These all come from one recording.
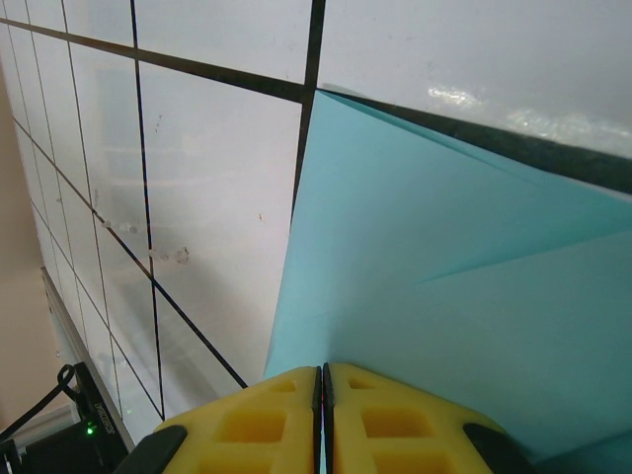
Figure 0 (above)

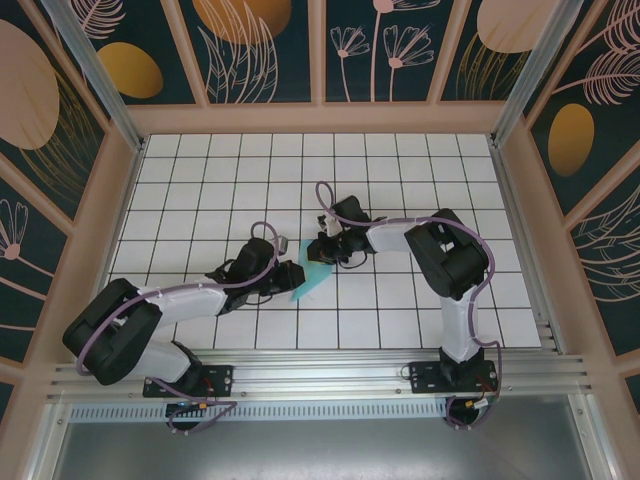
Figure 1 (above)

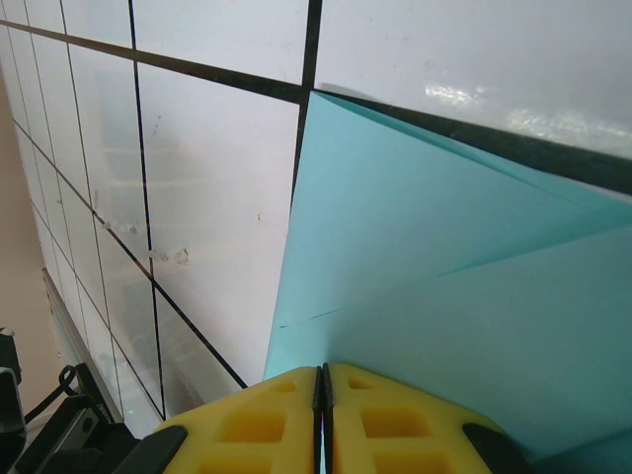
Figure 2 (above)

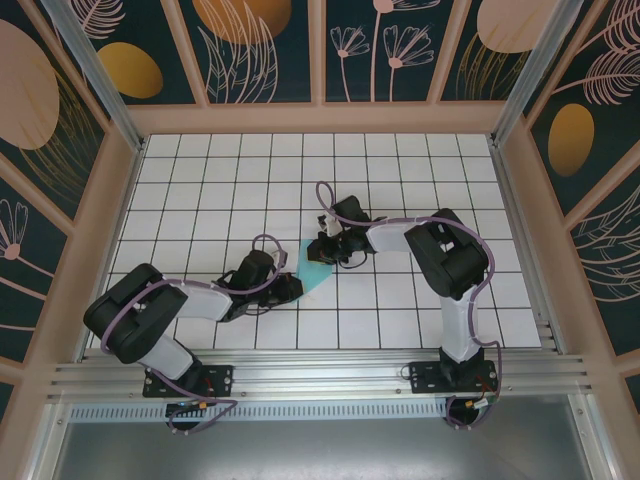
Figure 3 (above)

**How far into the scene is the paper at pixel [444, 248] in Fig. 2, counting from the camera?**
2.6 inches

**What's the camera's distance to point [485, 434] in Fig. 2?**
2.4 inches

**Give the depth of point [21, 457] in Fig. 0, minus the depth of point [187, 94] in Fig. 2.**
9.2 inches

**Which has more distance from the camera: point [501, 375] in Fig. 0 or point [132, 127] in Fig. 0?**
Point [132, 127] in Fig. 0

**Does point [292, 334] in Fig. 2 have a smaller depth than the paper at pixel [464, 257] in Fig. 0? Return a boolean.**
False

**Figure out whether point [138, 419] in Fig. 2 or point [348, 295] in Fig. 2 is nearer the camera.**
Point [348, 295] in Fig. 2

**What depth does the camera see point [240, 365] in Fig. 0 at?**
5.4 inches

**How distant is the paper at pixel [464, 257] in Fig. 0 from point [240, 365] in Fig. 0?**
3.9 inches

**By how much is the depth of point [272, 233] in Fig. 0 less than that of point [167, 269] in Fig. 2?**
2.6 inches

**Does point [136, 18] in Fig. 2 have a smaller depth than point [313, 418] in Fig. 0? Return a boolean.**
False

